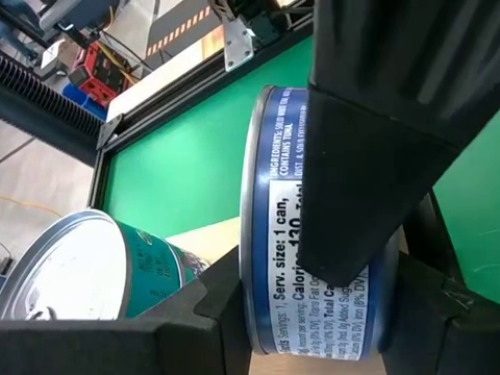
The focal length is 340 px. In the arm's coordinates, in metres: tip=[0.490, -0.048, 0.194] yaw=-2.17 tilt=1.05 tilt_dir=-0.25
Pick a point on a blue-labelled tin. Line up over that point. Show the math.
Blue-labelled tin: at (279, 234)
Going straight down, the gripper lands at: (426, 343)
Offset right in the picture ≈ 0.008 m, ignoring height (the point only appears left of the landing spot because of the viewpoint)
Offset up in the picture ≈ -0.012 m, ignoring height (the point only appears above the landing spot because of the viewpoint)
Picture right, in the arm's axes = (cos(yaw), sin(yaw)) = (cos(-2.17), sin(-2.17)) = (-0.564, -0.826)
Picture up, in the arm's axes = (-sin(yaw), cos(yaw)) = (0.826, -0.564)
Move = offset right × picture right + offset up × picture up = 0.008 × (-0.564, -0.826) + (-0.012) × (0.826, -0.564) = (-0.014, 0.000) m
New position = tip + move = (0.490, -0.048) + (-0.014, 0.000) = (0.476, -0.048) m
Distance to move = √((-0.014)² + 0.000²) = 0.014 m
Lined up already (within 0.02 m)? 0.014 < 0.02, so yes
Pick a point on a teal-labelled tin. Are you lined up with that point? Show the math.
Teal-labelled tin: at (90, 271)
Going straight down, the gripper lands at: (426, 343)
Offset right in the picture ≈ -0.093 m
Offset up in the picture ≈ 0.005 m
Picture right, in the arm's axes = (cos(yaw), sin(yaw)) = (cos(-2.17), sin(-2.17)) = (-0.564, -0.826)
Picture up, in the arm's axes = (-sin(yaw), cos(yaw)) = (0.826, -0.564)
Move = offset right × picture right + offset up × picture up = -0.093 × (-0.564, -0.826) + 0.005 × (0.826, -0.564) = (0.057, 0.074) m
New position = tip + move = (0.490, -0.048) + (0.057, 0.074) = (0.547, 0.026) m
Distance to move = √(0.057² + 0.074²) = 0.093 m
Lined up (within 0.02 m)? 0.093 ≥ 0.02, so no
